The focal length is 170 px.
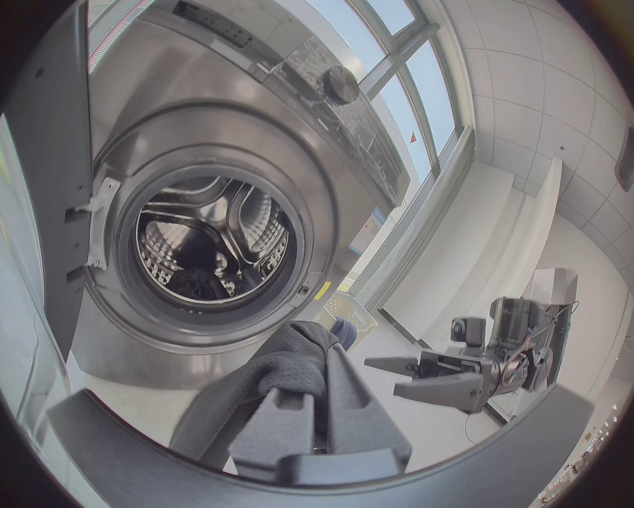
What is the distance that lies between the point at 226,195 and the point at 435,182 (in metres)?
2.325

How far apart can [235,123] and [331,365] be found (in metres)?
0.253

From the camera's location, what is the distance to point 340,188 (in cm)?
28.4

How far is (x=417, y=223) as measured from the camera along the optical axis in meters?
1.774

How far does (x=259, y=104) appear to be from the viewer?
0.159 metres

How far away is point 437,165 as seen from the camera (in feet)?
5.787

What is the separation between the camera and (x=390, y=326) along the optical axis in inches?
84.22

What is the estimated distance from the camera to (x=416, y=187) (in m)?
1.840

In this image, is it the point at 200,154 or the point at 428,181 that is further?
the point at 428,181

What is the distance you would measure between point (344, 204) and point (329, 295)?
23.9cm

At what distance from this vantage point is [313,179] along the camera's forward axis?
0.854 ft

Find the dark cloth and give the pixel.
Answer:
(278, 367)

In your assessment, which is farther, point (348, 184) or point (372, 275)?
point (372, 275)

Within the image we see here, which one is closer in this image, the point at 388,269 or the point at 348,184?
the point at 348,184

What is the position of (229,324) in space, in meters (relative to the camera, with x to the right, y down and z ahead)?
(-0.182, 0.148, 0.324)

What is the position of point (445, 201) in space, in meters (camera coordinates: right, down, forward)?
(1.671, -0.678, 1.843)

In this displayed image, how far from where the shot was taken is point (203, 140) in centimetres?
15.9

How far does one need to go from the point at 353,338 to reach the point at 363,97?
72.1cm
